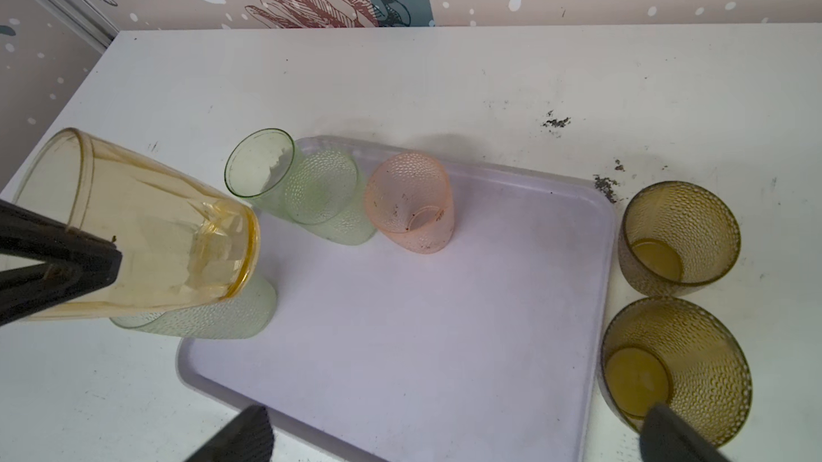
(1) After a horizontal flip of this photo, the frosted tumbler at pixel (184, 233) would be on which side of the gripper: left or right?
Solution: right
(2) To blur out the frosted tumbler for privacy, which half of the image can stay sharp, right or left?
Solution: right
